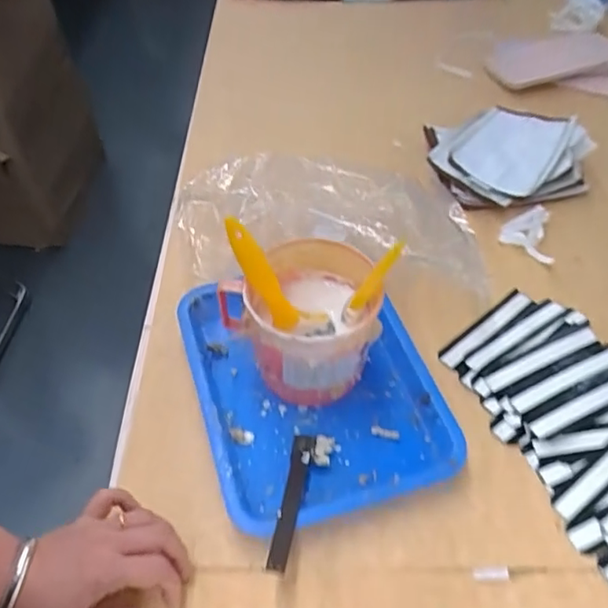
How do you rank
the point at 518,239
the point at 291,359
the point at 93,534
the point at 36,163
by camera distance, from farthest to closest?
1. the point at 36,163
2. the point at 518,239
3. the point at 291,359
4. the point at 93,534

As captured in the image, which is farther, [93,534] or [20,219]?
[20,219]

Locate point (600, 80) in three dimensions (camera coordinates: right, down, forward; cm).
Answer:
(46.8, -35.2, 93.3)

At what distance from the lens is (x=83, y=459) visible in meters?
1.494

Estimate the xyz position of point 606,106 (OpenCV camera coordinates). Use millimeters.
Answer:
(459, -300, 897)

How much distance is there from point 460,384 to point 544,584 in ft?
0.636

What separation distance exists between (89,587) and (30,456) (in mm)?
1187

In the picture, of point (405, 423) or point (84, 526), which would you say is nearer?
point (84, 526)

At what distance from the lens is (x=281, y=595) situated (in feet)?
1.565

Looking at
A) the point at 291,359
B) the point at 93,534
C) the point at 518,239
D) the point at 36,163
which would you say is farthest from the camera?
the point at 36,163

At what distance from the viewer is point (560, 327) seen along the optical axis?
0.630 metres

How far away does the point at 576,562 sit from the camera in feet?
1.612

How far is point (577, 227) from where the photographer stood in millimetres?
742

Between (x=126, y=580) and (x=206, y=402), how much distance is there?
0.170 metres

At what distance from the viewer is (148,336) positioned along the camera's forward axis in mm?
634

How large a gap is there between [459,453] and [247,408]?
0.212 m

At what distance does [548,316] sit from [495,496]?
21.8cm

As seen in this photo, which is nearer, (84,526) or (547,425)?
(84,526)

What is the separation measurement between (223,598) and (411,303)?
32.8 centimetres

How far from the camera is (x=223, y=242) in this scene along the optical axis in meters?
0.630

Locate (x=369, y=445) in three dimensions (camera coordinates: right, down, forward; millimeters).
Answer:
(62, 135, 561)

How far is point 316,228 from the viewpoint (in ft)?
2.074

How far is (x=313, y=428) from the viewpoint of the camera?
22.54 inches
